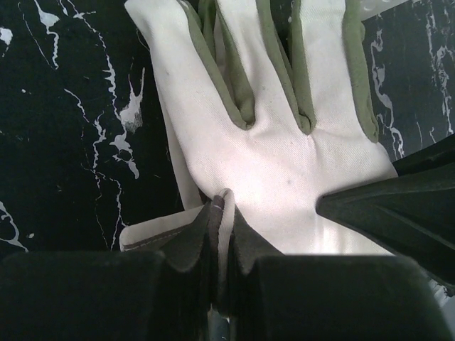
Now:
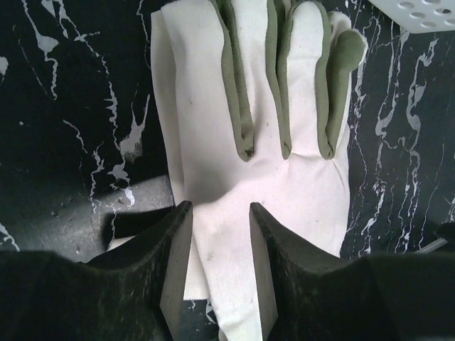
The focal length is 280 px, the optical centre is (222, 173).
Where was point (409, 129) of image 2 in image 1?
[383, 107]
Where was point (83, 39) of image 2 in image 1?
[81, 17]
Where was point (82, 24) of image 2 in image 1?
[80, 4]
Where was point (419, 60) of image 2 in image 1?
[372, 46]
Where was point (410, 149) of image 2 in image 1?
[390, 126]
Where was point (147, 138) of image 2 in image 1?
[146, 108]
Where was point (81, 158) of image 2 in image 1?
[82, 128]
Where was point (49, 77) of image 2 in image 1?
[51, 49]
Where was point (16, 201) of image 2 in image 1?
[16, 173]
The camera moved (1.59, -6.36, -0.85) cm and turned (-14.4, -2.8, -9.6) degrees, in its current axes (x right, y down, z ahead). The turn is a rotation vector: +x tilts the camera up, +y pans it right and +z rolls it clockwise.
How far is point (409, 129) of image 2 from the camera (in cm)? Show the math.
In image 1: (383, 107)
Lens distortion: small
Corrected for the turn = (383, 107) rotated by (14.4, 2.8, 9.6) degrees = (433, 57)
Disparity in y = 57 - 129 = -72 px
Pixels from centre = 57 - 173 = -116 px
Depth = (focal length · move down - pixels from centre · move ahead) / disparity = (280 · (-6.36) - (-116) · (-0.85)) / (-72) = (-1780.8 - 98.6) / (-72) = -1879.4 / (-72) = 26.1 cm
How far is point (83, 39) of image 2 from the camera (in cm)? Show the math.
In image 1: (81, 17)
Lens distortion: small
Corrected for the turn = (81, 17) rotated by (14.4, 2.8, 9.6) degrees = (109, -114)
Disparity in y = -114 - 39 = -153 px
Pixels from centre = -114 - 173 = -287 px
Depth = (focal length · move down - pixels from centre · move ahead) / disparity = (280 · (-6.36) - (-287) · (-0.85)) / (-153) = (-1780.8 - 243.95) / (-153) = -2024.75 / (-153) = 13.2 cm
